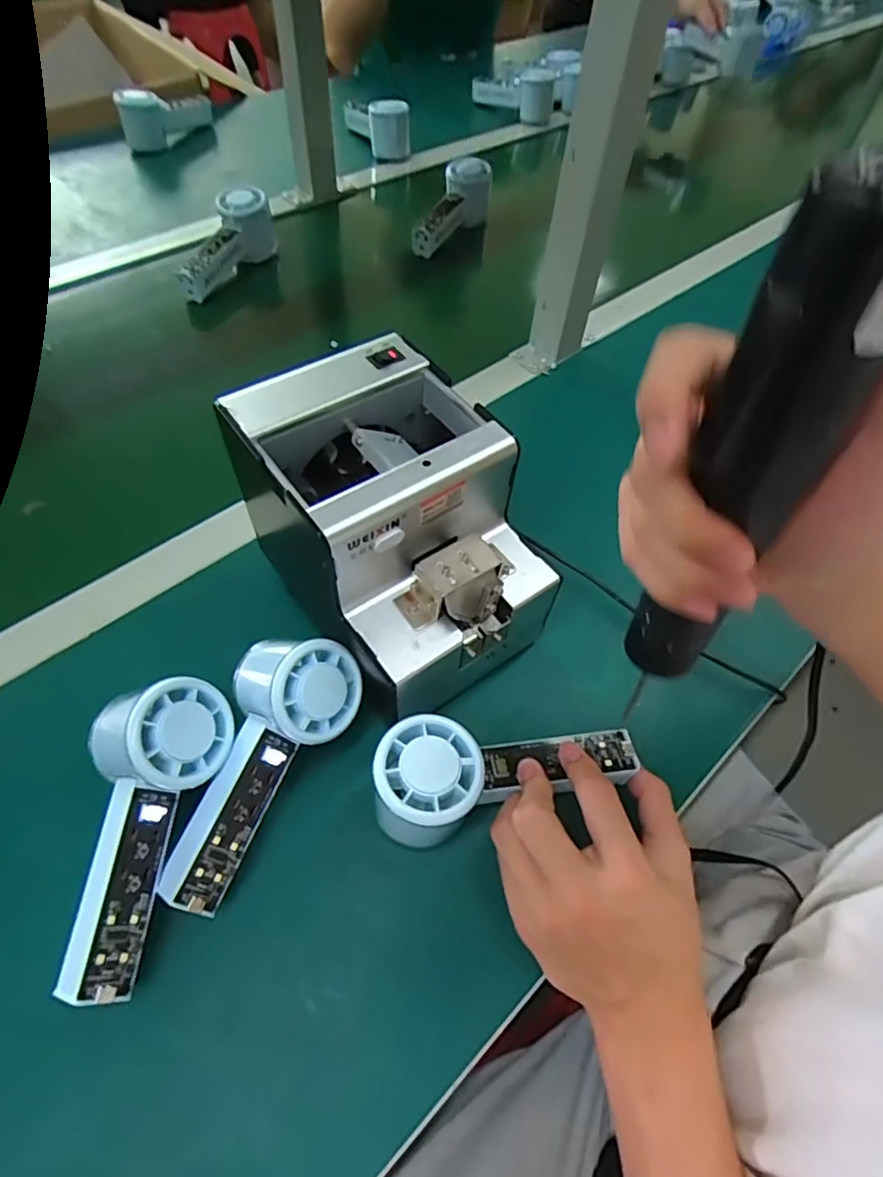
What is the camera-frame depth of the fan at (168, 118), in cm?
86.0
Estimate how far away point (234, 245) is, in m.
0.648
